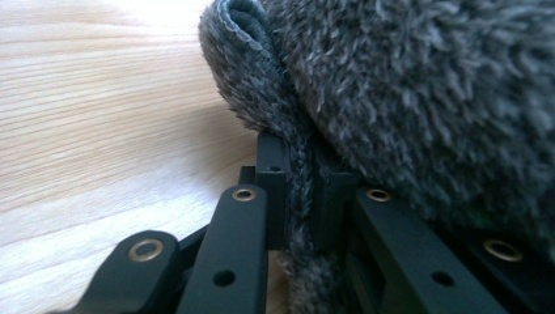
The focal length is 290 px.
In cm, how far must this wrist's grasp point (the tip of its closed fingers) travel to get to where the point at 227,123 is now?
5.1

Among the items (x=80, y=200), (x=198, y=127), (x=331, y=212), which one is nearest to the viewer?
(x=331, y=212)

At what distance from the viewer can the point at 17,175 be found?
0.367 feet

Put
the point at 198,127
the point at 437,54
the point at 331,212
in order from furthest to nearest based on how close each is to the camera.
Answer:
the point at 198,127
the point at 331,212
the point at 437,54

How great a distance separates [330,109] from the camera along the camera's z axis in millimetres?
84

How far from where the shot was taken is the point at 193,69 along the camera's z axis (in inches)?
6.15

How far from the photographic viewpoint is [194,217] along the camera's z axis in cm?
12.2

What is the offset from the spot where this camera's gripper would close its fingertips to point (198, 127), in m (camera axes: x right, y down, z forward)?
(-0.044, -0.010, 0.034)

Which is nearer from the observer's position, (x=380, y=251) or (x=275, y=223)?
(x=380, y=251)

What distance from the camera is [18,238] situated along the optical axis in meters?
0.103

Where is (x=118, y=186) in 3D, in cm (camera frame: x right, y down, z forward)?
(-6.7, 1.2, 12.0)

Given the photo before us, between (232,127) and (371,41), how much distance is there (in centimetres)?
9.0

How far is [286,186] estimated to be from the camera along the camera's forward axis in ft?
0.278

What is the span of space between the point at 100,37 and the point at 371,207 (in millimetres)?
162

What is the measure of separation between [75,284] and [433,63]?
0.432 ft

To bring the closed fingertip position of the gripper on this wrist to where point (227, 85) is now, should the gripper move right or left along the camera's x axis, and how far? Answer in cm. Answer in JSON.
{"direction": "left", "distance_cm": 2.3}

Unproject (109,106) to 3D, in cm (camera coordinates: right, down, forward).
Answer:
(-8.0, -2.4, 13.4)

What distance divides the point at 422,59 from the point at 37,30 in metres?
0.179

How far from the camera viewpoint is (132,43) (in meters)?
0.154

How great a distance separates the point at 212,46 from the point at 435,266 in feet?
0.298

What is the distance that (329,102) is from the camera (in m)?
0.084

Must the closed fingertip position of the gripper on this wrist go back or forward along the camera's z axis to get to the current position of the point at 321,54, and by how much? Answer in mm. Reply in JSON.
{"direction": "back", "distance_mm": 25}

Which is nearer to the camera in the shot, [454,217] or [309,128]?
[454,217]

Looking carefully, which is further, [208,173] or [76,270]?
[208,173]

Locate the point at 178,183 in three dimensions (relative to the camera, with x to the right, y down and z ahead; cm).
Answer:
(-4.4, 1.2, 12.7)

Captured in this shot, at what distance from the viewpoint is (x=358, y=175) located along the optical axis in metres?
0.083

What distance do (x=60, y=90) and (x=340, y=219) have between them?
0.138 meters
